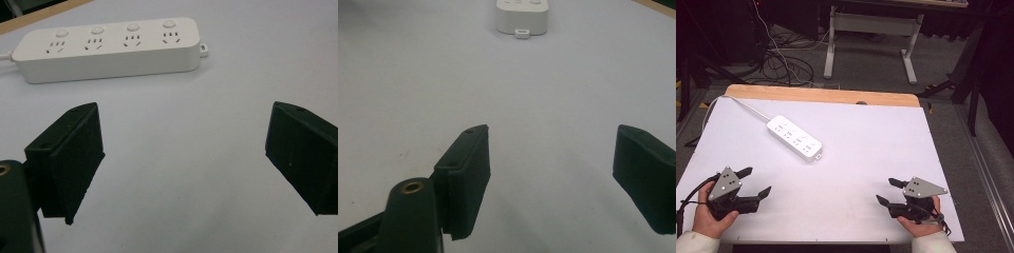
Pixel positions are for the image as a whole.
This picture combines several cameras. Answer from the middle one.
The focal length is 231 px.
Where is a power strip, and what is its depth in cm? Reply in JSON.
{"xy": [522, 16], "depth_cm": 28.5}
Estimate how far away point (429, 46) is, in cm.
27.1
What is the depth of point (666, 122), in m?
0.217
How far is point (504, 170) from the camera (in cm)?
17.1
